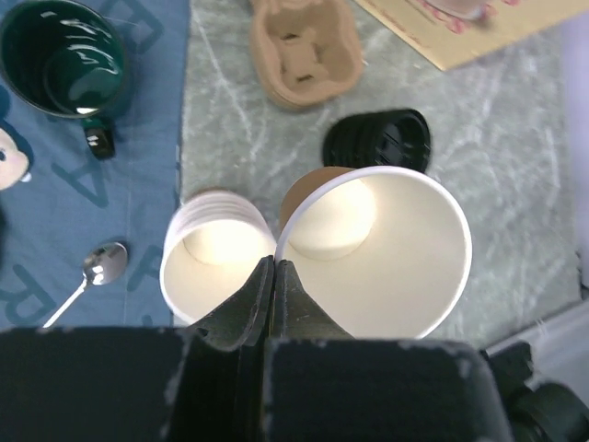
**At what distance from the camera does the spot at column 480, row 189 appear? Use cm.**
52.7cm from the camera.

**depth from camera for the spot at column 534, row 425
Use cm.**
44.0cm, roughly.

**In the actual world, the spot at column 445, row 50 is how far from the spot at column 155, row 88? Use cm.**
Straight line: 34.9cm.

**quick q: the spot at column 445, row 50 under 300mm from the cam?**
Nope.

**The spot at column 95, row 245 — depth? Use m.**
0.369m, roughly.

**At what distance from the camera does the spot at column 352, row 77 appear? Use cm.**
Looks like 37.0cm.

